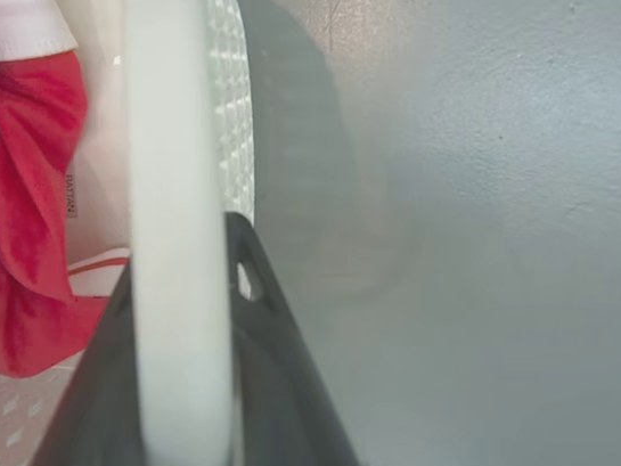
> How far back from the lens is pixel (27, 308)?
about 21.1 centimetres
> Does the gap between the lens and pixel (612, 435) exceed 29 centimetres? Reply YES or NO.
NO
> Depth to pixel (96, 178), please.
about 21.2 centimetres
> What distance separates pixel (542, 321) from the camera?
about 22.5 centimetres
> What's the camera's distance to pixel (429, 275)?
about 22.5 centimetres
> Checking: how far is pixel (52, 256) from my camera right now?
about 19.0 centimetres
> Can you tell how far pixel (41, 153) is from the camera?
about 19.1 centimetres
